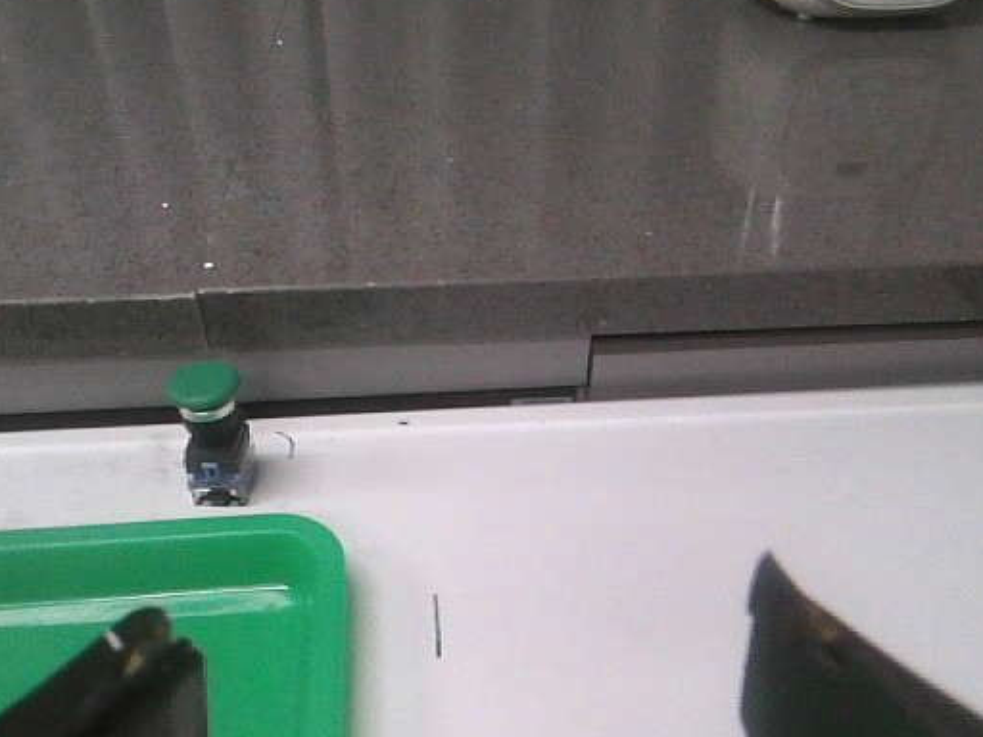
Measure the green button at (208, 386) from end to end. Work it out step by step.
Actual size ≈ 3.7 cm
Endpoints: (167, 386), (239, 386)
Apparent size = 239 - 167 = 72 px
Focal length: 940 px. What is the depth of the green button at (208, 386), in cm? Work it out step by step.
Depth = focal length * actual size / apparent size = 940 * 3.7 / 72 = 48.3 cm
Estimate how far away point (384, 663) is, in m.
0.443
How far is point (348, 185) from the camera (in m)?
0.633
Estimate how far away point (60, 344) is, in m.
0.539
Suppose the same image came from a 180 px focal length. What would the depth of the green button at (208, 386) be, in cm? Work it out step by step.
Depth = focal length * actual size / apparent size = 180 * 3.7 / 72 = 9.2 cm
